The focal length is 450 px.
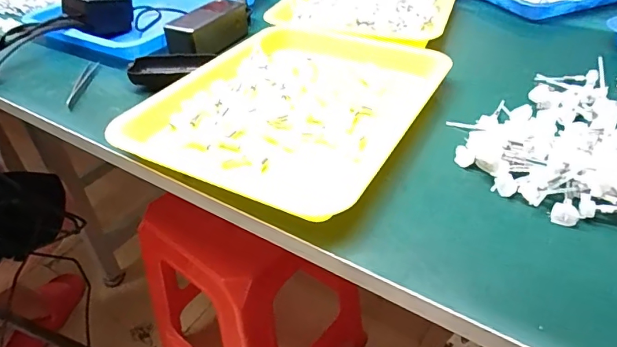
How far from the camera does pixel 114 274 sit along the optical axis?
125.0 cm

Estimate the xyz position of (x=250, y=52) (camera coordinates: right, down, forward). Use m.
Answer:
(-0.075, -0.157, 0.579)

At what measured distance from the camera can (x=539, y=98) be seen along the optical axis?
1.635 feet

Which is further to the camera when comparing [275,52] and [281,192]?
[275,52]

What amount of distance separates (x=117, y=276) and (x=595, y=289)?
1217 millimetres

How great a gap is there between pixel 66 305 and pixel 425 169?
1.101m

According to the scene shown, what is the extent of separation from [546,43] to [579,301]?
0.445 meters

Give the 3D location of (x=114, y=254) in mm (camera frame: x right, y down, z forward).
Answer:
(-521, 217, 1202)

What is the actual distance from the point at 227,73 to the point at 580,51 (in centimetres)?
46.6

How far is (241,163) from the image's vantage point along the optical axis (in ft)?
1.383

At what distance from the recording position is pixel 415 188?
0.396 metres

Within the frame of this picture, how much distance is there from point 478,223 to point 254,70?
12.65 inches

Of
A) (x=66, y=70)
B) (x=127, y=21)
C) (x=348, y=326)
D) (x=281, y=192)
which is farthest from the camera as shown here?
(x=348, y=326)

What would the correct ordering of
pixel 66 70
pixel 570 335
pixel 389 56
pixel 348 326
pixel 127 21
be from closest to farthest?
pixel 570 335 < pixel 389 56 < pixel 66 70 < pixel 127 21 < pixel 348 326

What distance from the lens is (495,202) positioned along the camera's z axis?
382 mm

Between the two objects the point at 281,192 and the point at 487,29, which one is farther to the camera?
the point at 487,29

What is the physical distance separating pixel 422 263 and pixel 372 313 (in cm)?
77.8

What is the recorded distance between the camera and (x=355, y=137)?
17.69 inches

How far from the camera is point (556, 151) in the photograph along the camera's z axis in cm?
38.4

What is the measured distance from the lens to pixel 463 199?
38.6cm

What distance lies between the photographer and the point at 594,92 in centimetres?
49.4

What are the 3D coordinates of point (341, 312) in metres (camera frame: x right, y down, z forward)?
(0.068, 0.289, 0.933)

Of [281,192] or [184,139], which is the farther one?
[184,139]
